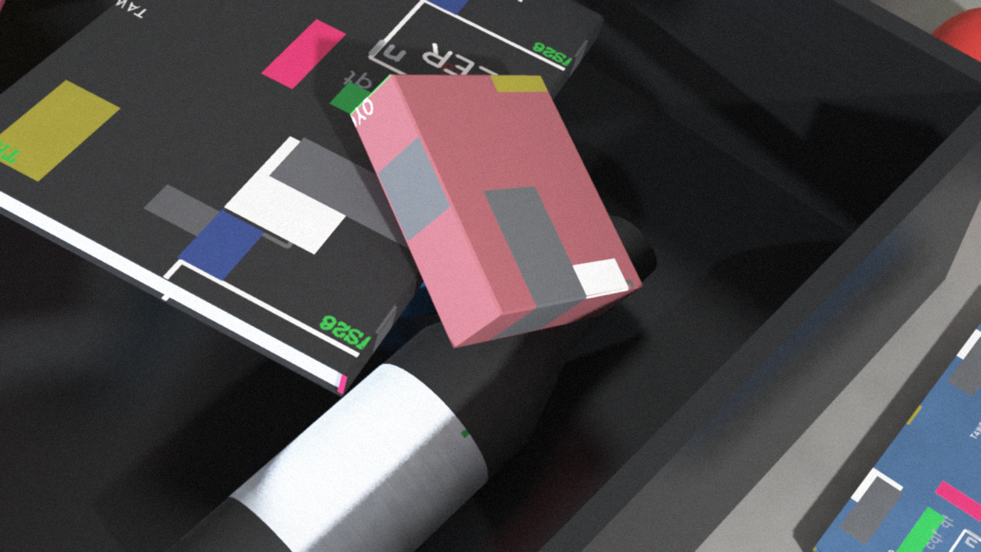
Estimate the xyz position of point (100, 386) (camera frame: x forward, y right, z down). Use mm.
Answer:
(541, -164, 47)

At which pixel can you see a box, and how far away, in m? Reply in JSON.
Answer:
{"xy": [493, 203], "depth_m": 0.440}

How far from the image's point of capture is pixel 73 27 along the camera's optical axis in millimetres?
666

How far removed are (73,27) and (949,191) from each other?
1.460ft

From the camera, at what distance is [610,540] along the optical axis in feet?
1.263

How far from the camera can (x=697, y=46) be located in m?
0.568

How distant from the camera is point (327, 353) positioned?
1.366 ft

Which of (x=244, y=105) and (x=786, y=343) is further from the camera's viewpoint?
(x=244, y=105)

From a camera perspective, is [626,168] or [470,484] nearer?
[470,484]

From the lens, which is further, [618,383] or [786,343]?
[618,383]

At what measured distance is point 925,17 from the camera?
0.652m

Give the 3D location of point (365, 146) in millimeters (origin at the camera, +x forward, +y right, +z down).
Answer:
(451, -44, -46)

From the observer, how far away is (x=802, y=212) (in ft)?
1.902

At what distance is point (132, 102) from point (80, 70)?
0.024 m

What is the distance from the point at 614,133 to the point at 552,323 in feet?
0.567

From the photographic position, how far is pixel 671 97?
60.6cm

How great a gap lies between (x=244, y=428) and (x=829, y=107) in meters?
0.276

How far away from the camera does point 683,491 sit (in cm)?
41.9
